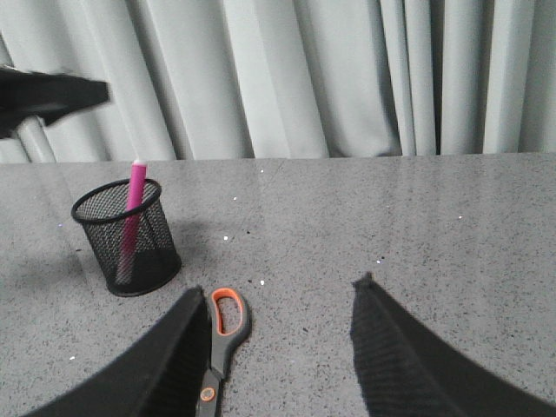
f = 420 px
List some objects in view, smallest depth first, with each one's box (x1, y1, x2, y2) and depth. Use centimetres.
1. black mesh pen holder: [71, 179, 182, 296]; 43.5 cm
2. pink marker: [116, 160, 147, 284]; 46.2 cm
3. white curtain: [0, 0, 556, 162]; 67.5 cm

